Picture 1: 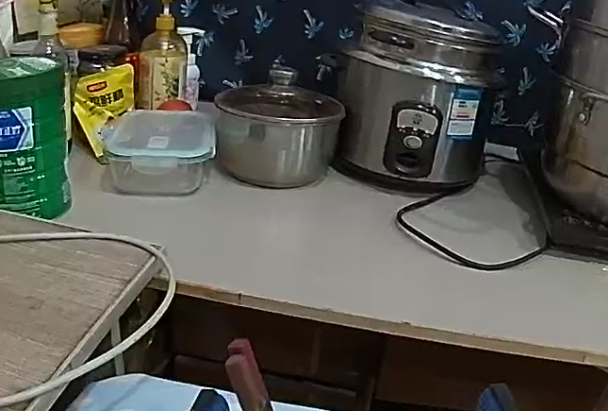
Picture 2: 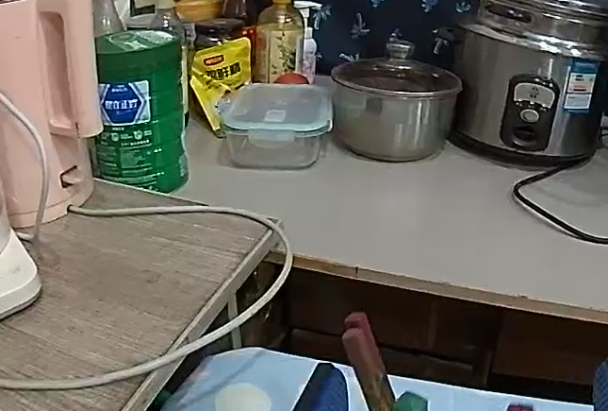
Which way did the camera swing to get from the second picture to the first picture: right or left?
right
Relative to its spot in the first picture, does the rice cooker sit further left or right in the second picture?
right
